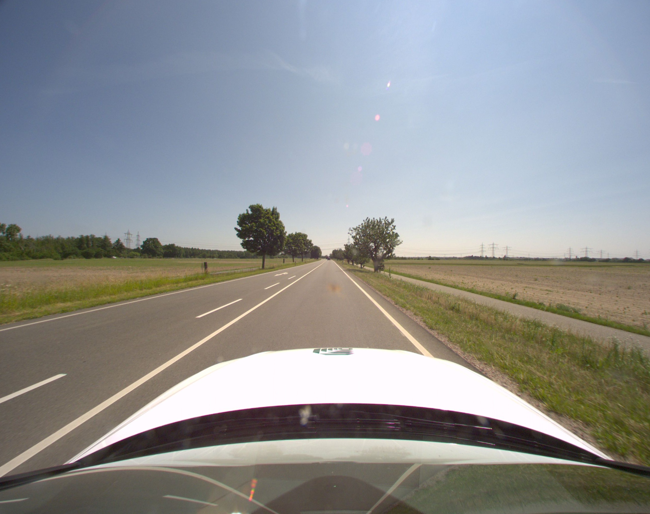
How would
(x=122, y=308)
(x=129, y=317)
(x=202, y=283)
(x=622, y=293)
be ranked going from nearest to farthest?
(x=129, y=317)
(x=122, y=308)
(x=202, y=283)
(x=622, y=293)

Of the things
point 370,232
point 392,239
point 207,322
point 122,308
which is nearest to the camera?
point 207,322

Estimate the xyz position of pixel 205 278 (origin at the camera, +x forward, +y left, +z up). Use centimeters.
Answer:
(1796, 918, -168)

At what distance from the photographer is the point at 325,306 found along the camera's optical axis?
7.72 m

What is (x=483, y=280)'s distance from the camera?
29979mm

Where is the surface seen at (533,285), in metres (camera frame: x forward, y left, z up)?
(24.24, -20.30, -2.95)

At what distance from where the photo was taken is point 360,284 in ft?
44.4

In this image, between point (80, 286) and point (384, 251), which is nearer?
point (80, 286)

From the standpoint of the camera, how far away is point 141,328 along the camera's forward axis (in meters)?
5.48

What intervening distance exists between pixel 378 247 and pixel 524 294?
1588cm

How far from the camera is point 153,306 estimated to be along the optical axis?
26.2 ft

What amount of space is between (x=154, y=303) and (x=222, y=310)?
3286 mm

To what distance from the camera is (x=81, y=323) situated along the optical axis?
5.93m

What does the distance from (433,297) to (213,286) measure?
11456 millimetres

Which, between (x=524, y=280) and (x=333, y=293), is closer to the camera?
(x=333, y=293)

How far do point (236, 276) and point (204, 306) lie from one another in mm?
13287

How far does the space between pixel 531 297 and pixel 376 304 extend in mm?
15592

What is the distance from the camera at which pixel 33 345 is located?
174 inches

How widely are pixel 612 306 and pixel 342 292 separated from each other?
15.7 meters

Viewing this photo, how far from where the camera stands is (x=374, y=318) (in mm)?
6041

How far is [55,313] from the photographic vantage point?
283 inches

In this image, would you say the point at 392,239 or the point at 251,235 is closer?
the point at 392,239

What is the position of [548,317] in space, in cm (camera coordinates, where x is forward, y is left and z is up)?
(1083, -974, -273)
